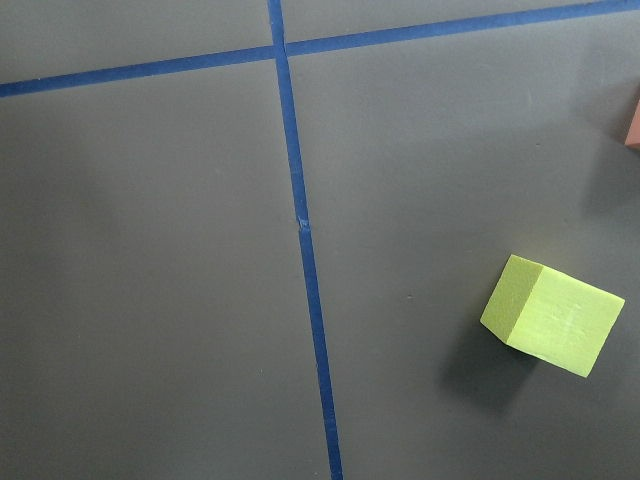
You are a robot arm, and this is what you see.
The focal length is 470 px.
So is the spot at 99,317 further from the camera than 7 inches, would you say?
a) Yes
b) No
a) Yes

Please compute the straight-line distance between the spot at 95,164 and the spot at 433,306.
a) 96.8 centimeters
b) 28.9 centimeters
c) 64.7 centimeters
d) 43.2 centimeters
b) 28.9 centimeters

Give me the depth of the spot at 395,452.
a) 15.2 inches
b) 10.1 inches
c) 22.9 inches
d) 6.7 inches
a) 15.2 inches

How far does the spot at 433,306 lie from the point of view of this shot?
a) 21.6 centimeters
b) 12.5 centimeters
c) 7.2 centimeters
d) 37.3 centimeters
d) 37.3 centimeters

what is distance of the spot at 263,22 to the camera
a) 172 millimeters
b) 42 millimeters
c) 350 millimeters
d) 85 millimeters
c) 350 millimeters

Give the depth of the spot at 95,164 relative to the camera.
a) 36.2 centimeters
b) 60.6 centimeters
a) 36.2 centimeters

